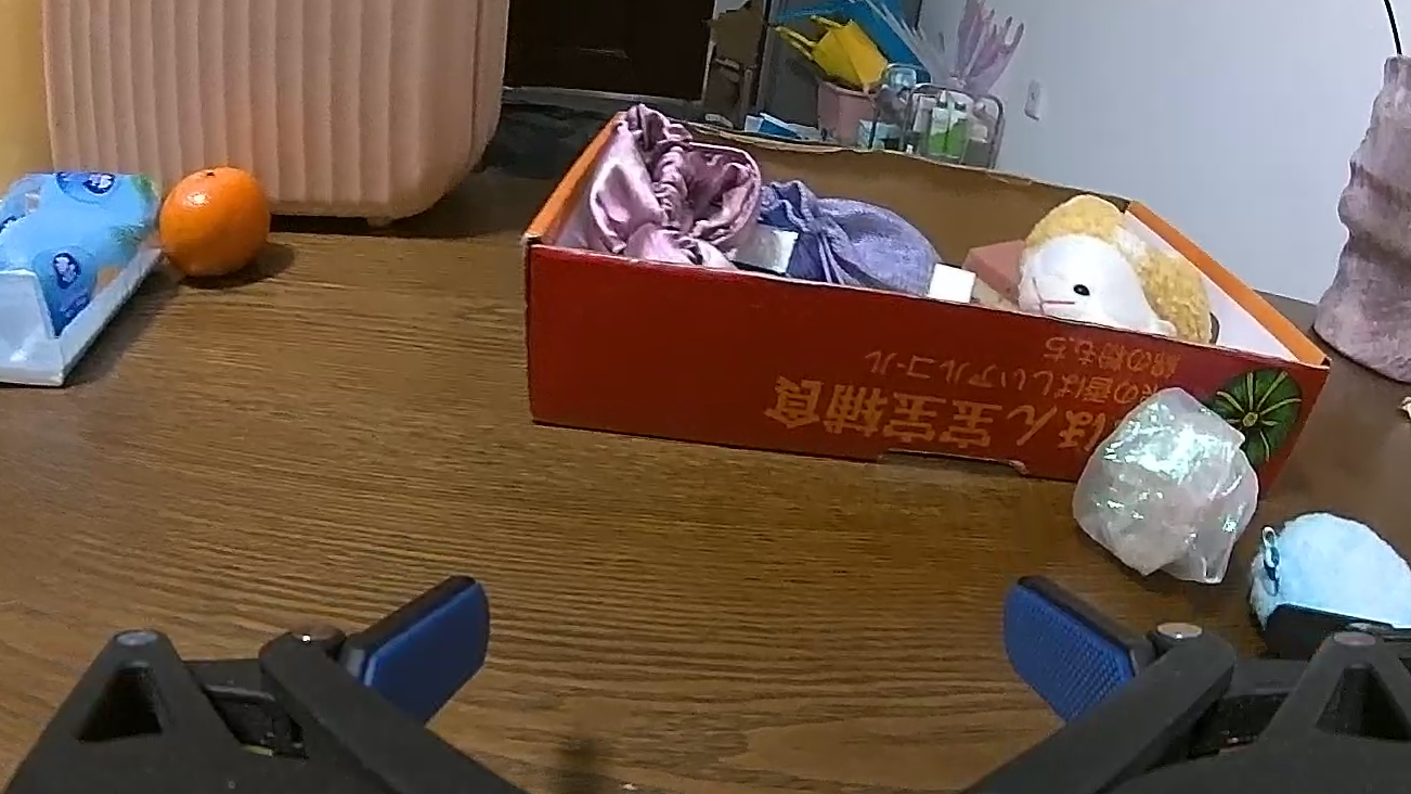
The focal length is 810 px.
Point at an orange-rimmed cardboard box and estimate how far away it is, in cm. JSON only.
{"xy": [630, 348], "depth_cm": 27.2}
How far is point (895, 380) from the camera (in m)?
0.278
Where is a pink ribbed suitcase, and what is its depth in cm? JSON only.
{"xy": [280, 0], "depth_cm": 34.5}
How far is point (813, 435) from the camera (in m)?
0.291
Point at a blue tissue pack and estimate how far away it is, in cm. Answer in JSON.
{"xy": [57, 274], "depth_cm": 24.2}
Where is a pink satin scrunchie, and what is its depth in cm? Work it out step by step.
Position in the image: (672, 196)
Edge pixels: (596, 168), (748, 228)
Apparent size = √((748 - 596)² + (228 - 168)²) = 163 px
Real size ≈ 6.3 cm
Depth = focal length · real size / apparent size = 810 · 6.3 / 163 = 31.3 cm
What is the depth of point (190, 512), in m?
0.216
